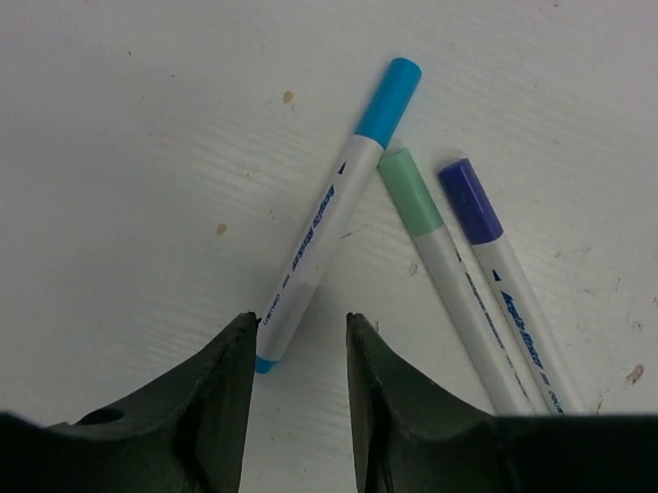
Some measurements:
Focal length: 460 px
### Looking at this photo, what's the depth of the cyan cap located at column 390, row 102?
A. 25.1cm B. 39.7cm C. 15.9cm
C

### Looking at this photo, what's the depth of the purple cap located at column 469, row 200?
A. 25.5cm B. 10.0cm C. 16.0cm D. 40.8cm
C

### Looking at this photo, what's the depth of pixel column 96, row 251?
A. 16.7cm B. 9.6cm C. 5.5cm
A

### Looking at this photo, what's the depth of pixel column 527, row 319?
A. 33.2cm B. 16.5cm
B

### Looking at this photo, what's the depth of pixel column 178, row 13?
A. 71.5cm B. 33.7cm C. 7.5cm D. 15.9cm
D

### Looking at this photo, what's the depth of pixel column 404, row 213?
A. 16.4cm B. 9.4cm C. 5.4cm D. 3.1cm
A

